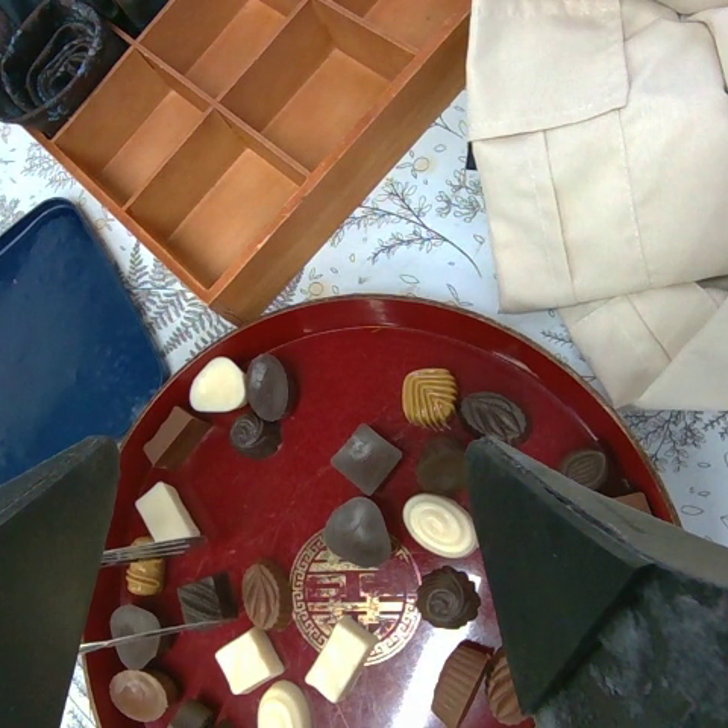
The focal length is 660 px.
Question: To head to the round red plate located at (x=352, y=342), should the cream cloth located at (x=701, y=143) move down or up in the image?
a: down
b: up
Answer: a

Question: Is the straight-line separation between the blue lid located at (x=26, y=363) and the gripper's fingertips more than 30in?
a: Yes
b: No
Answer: b

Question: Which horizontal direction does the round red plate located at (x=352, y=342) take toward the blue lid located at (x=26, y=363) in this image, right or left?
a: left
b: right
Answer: a

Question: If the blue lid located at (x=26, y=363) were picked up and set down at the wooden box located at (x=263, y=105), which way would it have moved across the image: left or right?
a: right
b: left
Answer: a

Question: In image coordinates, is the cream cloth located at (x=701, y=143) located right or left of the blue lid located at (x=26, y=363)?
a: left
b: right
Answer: b

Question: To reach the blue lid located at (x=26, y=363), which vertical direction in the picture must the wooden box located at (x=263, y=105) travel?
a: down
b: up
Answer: a

